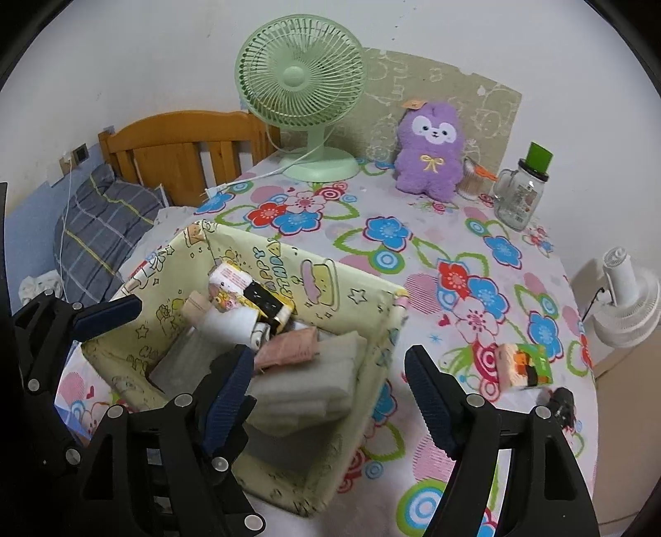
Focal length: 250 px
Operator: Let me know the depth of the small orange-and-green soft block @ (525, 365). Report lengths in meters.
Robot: It's 0.200 m away.
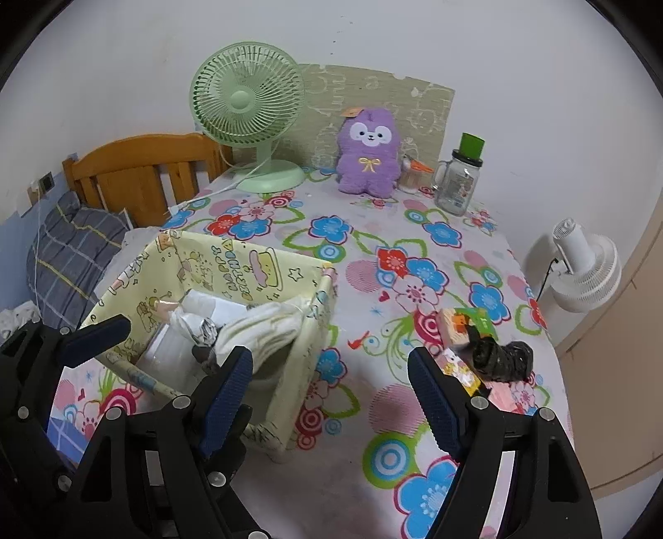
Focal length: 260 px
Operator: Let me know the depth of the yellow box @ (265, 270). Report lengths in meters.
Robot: It's 0.235 m away.
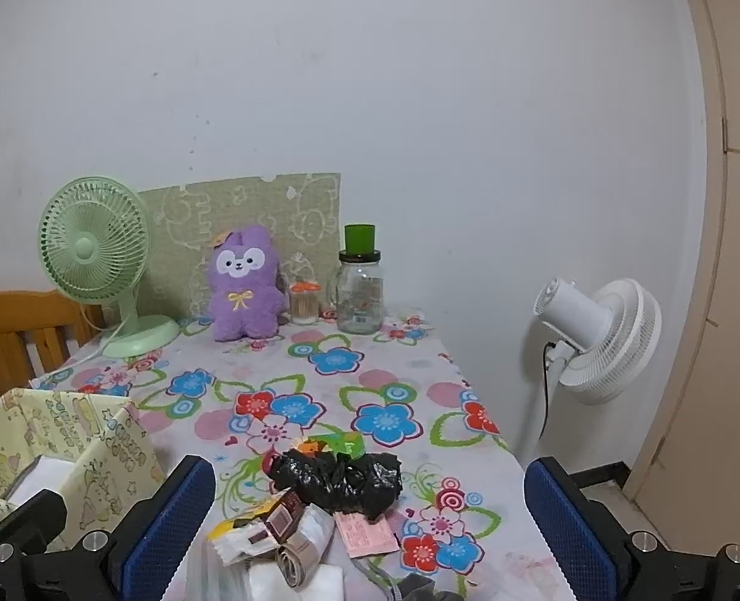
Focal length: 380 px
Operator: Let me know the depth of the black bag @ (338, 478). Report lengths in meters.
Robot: It's 0.270 m away.
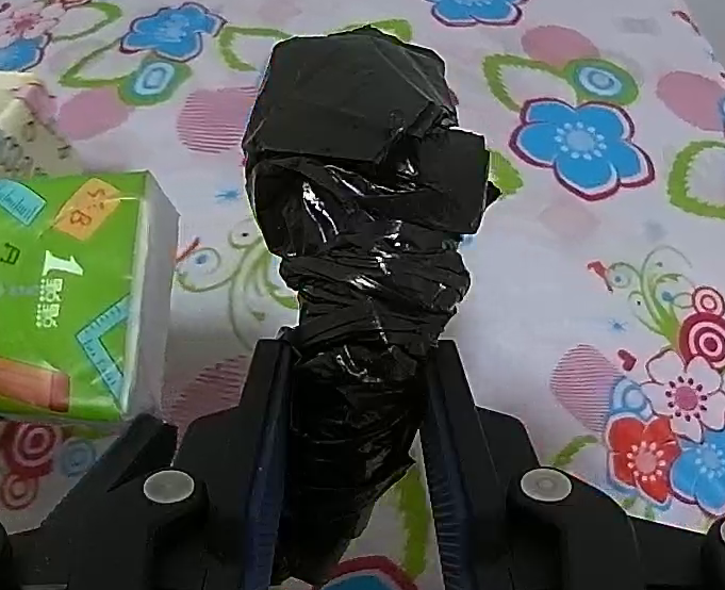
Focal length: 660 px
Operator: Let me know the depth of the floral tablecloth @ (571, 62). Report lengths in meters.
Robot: It's 0.386 m away.
